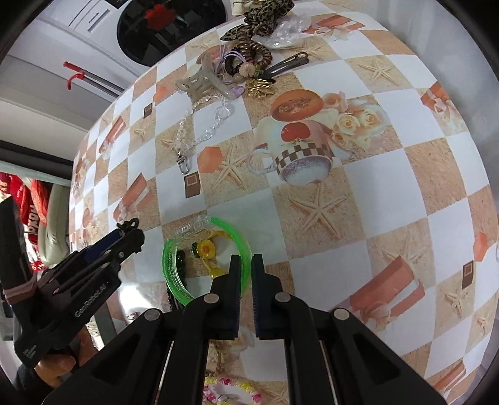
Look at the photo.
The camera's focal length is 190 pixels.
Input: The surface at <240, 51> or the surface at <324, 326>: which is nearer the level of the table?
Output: the surface at <240, 51>
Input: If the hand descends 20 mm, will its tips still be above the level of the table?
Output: yes
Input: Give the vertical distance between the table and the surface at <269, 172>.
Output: approximately 0 mm
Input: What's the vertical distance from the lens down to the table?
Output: approximately 158 mm
